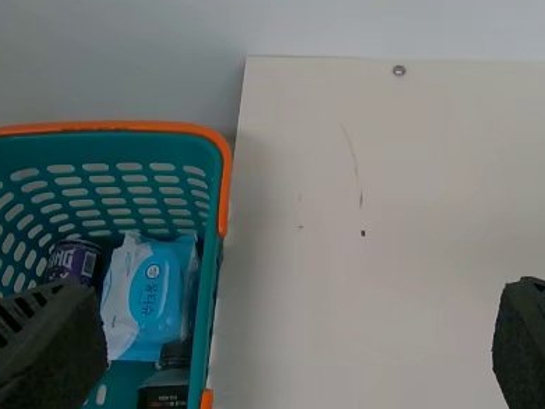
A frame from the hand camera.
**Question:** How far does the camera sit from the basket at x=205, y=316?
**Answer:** 0.401 meters

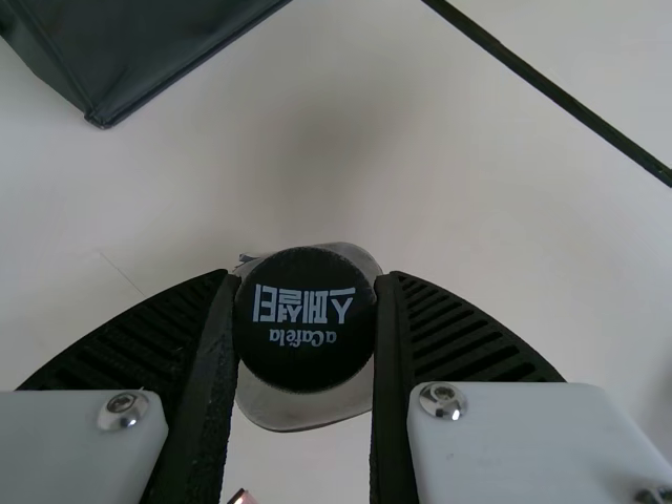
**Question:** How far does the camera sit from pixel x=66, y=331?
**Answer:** 0.255 meters

